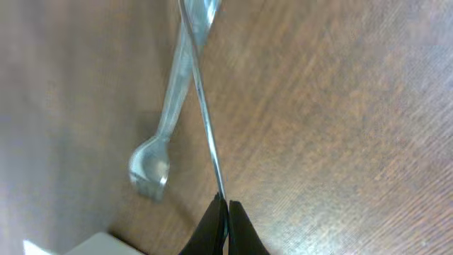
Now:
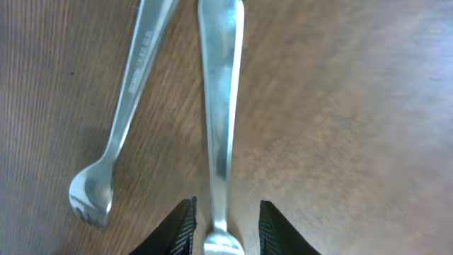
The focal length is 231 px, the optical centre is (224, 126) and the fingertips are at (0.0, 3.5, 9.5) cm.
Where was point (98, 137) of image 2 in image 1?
[152, 117]
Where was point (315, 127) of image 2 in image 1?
[352, 100]
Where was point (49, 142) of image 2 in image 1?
[110, 124]
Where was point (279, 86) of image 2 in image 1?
[318, 64]
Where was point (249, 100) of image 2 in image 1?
[289, 78]
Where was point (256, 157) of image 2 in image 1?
[295, 132]
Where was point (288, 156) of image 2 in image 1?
[326, 129]
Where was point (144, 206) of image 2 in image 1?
[192, 179]
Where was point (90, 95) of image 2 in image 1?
[145, 80]
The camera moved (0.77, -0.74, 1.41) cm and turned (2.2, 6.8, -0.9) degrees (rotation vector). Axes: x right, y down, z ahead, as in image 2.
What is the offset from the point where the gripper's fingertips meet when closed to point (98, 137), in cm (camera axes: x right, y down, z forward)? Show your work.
In image 1: (152, 117)
Lens distortion: small
Without the rotation = (152, 117) rotated by (-2.2, -6.8, 0.9) degrees = (121, 124)
Shift in x = 121 - 98 = 23 px
Pixels from centre = 121 - 224 = -103 px
Depth = (focal length × move right - pixels from centre × move ahead) / shift = (231 × 0.77 - (-103) × 1.41) / 23 = (177.87 - (-145.23)) / 23 = 323.1 / 23 = 14.0 cm
Right of the camera = (x - centre x) × depth / focal length = (98 - 224) × 14.0 / 231 = -7.6 cm
Down from the camera = (y - centre y) × depth / focal length = (137 - 126) × 14.0 / 231 = 0.7 cm
Offset = (right, down, depth) - fingertips = (-7.6, 0.7, 14.0) - (0.0, 3.5, 9.5) = (-7.6, -2.8, 4.5) cm
Would closing now pinch that exact spot? no
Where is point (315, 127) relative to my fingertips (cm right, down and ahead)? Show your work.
In image 1: (352, 100)
Lens distortion: small
Without the rotation = (352, 100) rotated by (-2.2, -6.8, 0.9) degrees = (318, 112)
Shift in y = 112 - 127 = -15 px
Pixels from centre = 112 - 126 = -14 px
Depth = (focal length × move down - pixels from centre × move ahead) / shift = (231 × (-0.74) - (-14) × 1.41) / (-15) = (-170.94 - (-19.74)) / (-15) = -151.2 / (-15) = 10.1 cm
Right of the camera = (x - centre x) × depth / focal length = (315 - 224) × 10.1 / 231 = 4.0 cm
Down from the camera = (y - centre y) × depth / focal length = (127 - 126) × 10.1 / 231 = 0.0 cm
Offset = (right, down, depth) - fingertips = (4.0, 0.0, 10.1) - (0.0, 3.5, 9.5) = (4.0, -3.5, 0.6) cm
Would closing now pinch that exact spot? no
